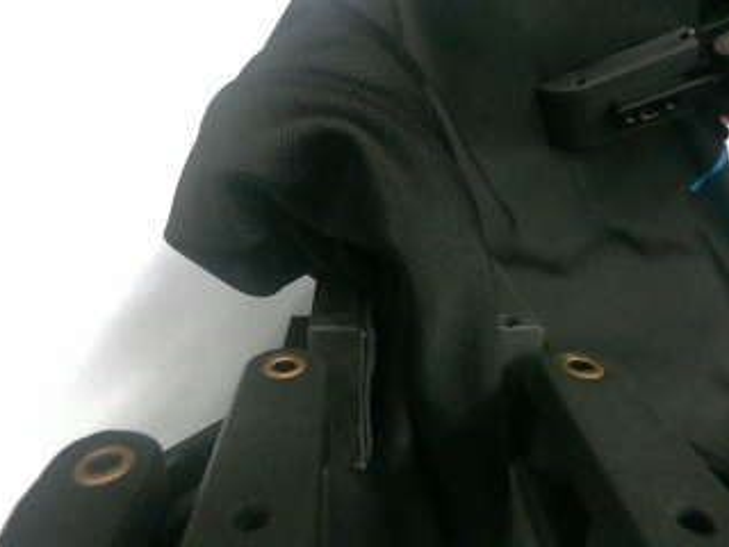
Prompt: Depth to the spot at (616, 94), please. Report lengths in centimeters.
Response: Estimated at 13.0 cm.

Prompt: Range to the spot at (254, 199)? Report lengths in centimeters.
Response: Estimated at 8.5 cm.

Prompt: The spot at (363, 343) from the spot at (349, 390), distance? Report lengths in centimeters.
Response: Looks like 0.8 cm.

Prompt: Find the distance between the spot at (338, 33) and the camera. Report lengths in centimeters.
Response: About 8.6 cm from the camera.

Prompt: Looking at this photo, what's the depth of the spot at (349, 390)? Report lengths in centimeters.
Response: 8.3 cm from the camera.

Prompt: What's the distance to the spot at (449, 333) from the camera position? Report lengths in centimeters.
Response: The spot at (449, 333) sits about 7.6 cm away.

